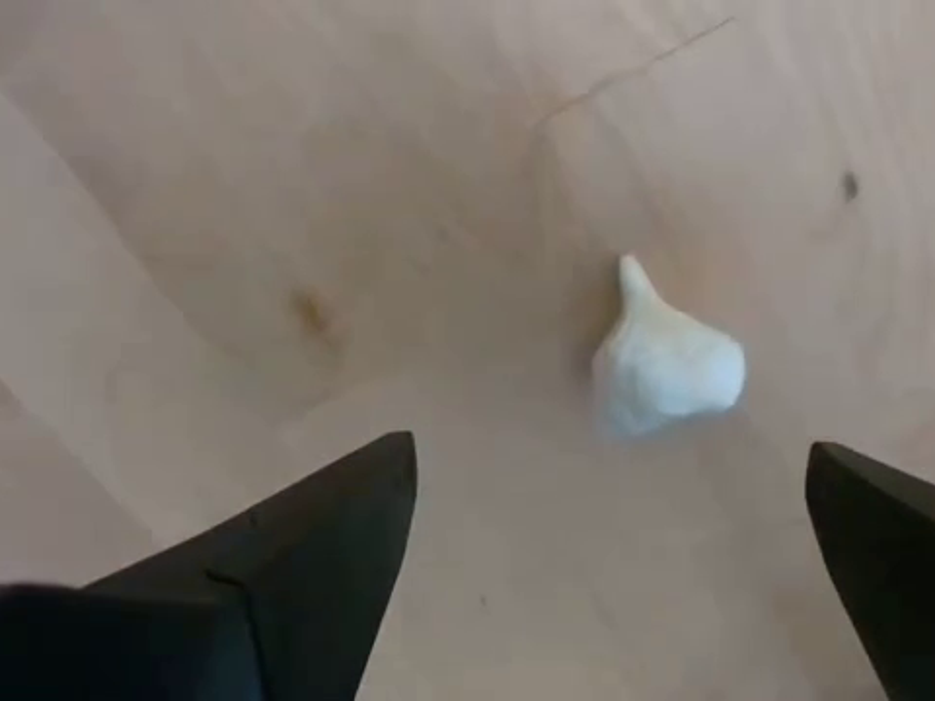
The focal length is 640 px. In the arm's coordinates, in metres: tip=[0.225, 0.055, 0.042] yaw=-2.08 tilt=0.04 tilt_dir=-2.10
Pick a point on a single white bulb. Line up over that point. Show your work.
Single white bulb: pixel (661, 367)
Where the gripper would land: (600, 380)
Error right in the picture ≈ 0.010 m
Error up in the picture ≈ 0.008 m
Picture right, in the arm's axes = (cos(yaw), sin(yaw)) = (cos(-2.08), sin(-2.08)) = (-0.487, -0.873)
Picture up, in the arm's axes = (-sin(yaw), cos(yaw)) = (0.873, -0.487)
Move = error right × picture right + error up × picture up = 0.010 × (-0.487, -0.873) + 0.008 × (0.873, -0.487) = (0.002, -0.013) m
Target = tip + move = (0.225, 0.055) + (0.002, -0.013) = (0.227, 0.042) m
Length of the move = √(0.002² + (-0.013)²) = 0.013 m
Lined up before the move (within 0.02 m)? 0.013 < 0.02, so yes
